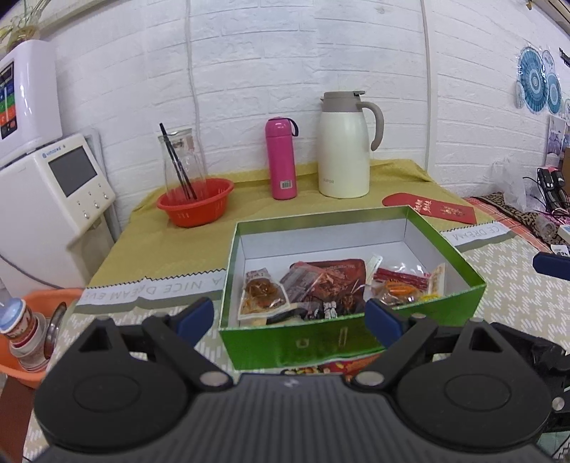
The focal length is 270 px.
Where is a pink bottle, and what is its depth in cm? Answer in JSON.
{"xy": [280, 135], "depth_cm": 58.1}
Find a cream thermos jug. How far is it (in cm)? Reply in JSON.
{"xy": [343, 155], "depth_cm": 58.8}
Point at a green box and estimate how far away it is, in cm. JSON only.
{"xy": [396, 232], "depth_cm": 42.3}
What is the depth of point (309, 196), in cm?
66.6
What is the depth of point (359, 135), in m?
0.568
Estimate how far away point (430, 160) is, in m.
0.747
